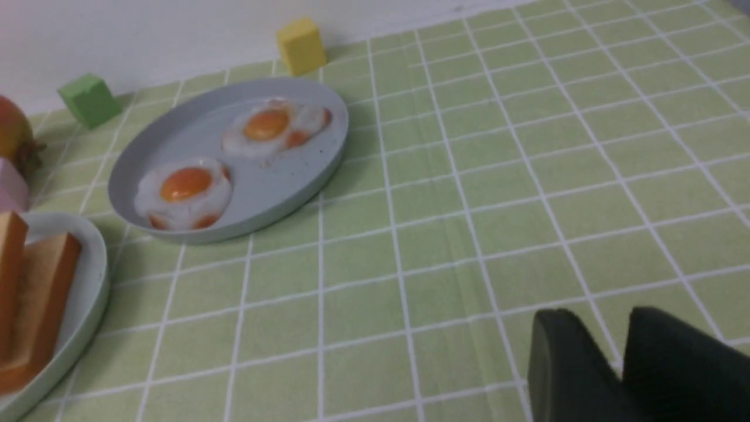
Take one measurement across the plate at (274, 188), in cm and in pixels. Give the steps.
Actual span ≈ 18.5 cm
Edges: (119, 215), (346, 106)
Span in the image = √((346 - 119)² + (215 - 106)²) = 252 px
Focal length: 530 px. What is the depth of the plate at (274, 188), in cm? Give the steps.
Depth = focal length × actual span / span in the image = 530 × 18.5 / 252 = 38.9 cm
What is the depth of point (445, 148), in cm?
38.6
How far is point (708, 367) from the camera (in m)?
0.087
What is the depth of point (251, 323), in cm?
30.5
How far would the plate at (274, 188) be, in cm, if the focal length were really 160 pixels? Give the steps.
Depth = focal length × actual span / span in the image = 160 × 18.5 / 252 = 11.7 cm
